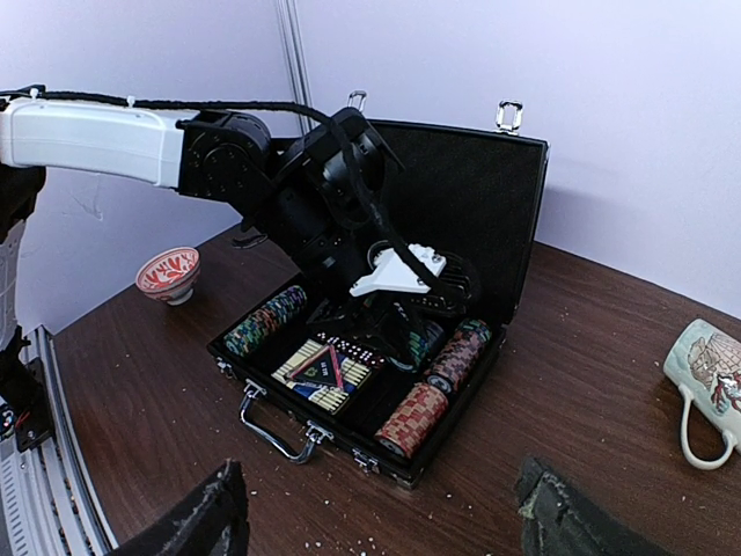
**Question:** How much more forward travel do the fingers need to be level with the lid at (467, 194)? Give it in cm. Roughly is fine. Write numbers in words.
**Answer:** thirty-seven centimetres

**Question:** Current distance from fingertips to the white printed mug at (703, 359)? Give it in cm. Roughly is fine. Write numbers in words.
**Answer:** thirty-eight centimetres

